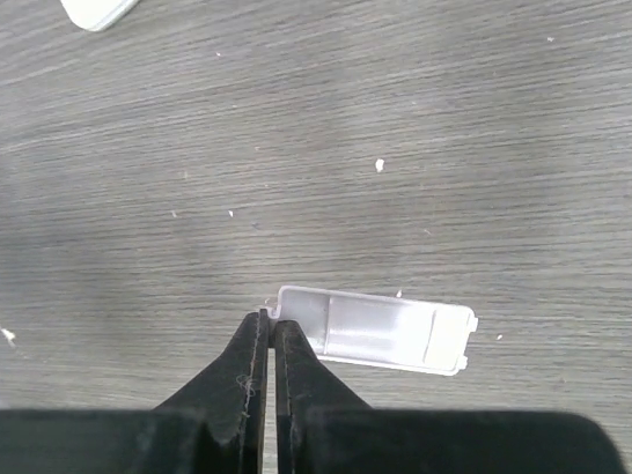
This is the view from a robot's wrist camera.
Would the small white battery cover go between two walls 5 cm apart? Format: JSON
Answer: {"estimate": true}
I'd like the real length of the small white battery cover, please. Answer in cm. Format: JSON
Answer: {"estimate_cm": 5.6}
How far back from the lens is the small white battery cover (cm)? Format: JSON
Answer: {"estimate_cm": 14.5}
